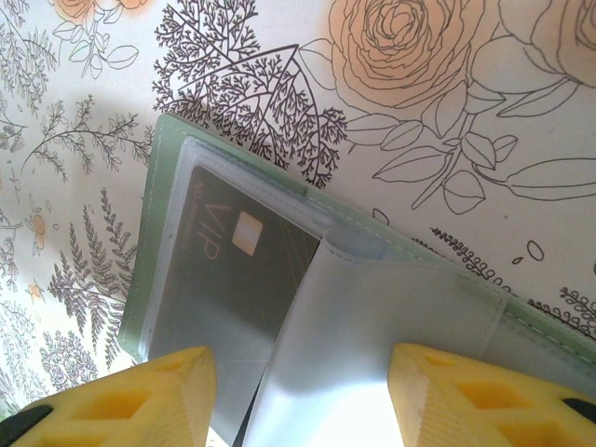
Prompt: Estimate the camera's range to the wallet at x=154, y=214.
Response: ~13.5 cm

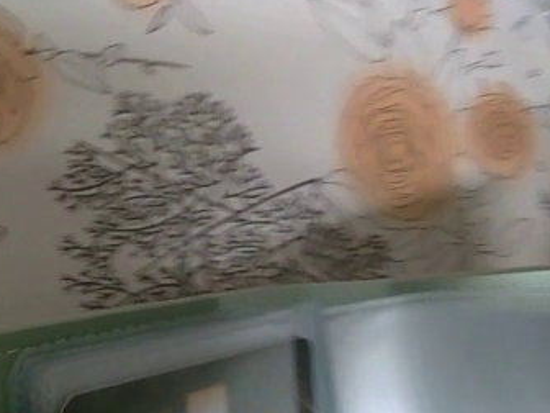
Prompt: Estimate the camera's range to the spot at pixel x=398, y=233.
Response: ~16.6 cm

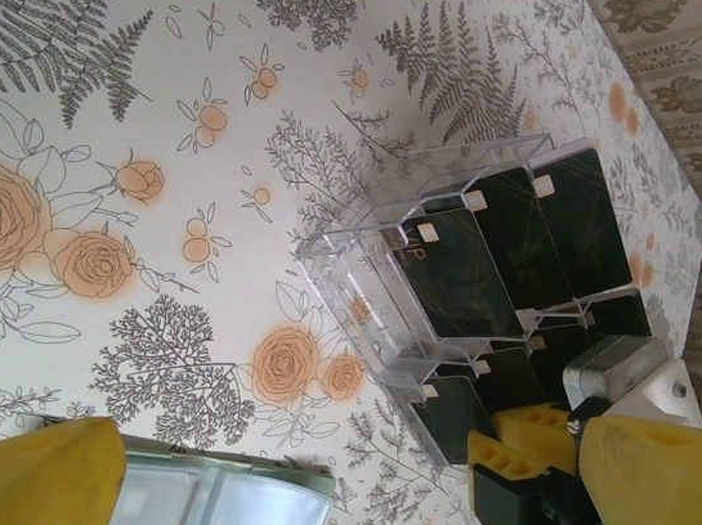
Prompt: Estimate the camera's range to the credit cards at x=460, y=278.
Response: ~28.1 cm

